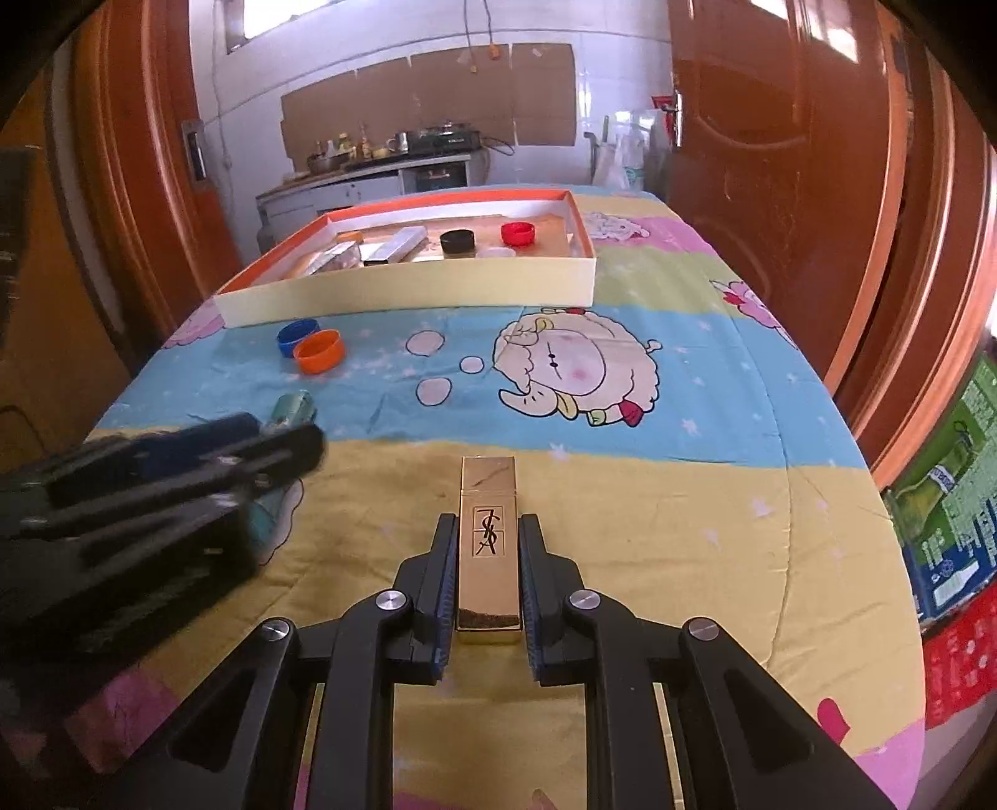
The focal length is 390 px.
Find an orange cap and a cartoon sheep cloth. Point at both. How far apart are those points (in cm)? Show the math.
Orange cap: at (323, 349), depth ≈ 20.9 cm
Cartoon sheep cloth: at (572, 361), depth ≈ 19.0 cm
Gap across the image ≈ 14.1 cm
Depth gap = 20.9 − 19.0 = 1.9 cm
Total distance = √(gap across the image² + depth gap²) = √(14.1² + 1.9²) = 14.2 cm
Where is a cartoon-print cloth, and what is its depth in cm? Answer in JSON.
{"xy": [683, 453], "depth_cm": 14.3}
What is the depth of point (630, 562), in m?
0.11
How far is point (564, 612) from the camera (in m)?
0.07
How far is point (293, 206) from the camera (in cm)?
158.1
